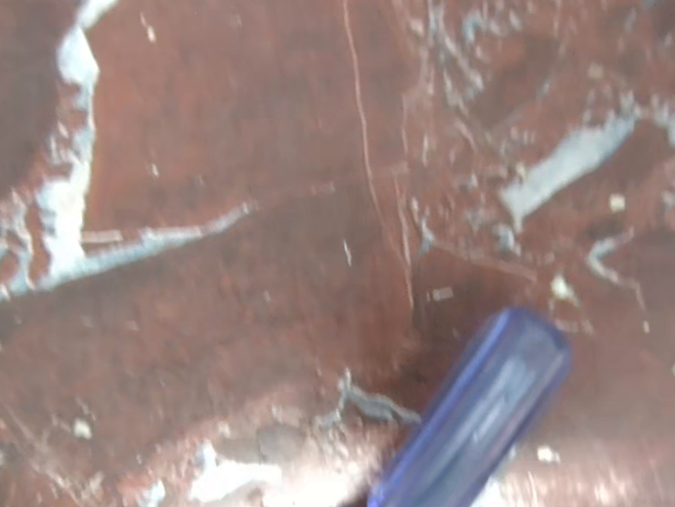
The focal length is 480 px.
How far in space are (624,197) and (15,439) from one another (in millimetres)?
170

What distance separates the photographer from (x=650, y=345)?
110mm

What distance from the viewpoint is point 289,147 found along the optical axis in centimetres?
12.1

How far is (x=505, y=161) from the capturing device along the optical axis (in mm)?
113

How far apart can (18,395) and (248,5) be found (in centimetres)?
11.3

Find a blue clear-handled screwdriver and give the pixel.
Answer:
(453, 438)

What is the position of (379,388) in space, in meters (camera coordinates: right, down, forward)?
(0.011, 0.033, 0.121)

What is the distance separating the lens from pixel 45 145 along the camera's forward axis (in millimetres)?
130

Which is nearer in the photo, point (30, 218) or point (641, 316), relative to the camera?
point (641, 316)

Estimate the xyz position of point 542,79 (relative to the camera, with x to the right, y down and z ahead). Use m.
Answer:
(0.048, -0.037, 0.111)

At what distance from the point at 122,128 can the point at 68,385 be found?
0.065m

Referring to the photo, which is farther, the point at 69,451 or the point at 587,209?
the point at 69,451

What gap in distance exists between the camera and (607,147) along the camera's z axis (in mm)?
110

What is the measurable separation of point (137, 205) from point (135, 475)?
0.224 feet

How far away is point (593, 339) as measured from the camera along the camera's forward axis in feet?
0.368

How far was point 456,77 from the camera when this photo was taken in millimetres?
114

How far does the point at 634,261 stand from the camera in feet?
0.361
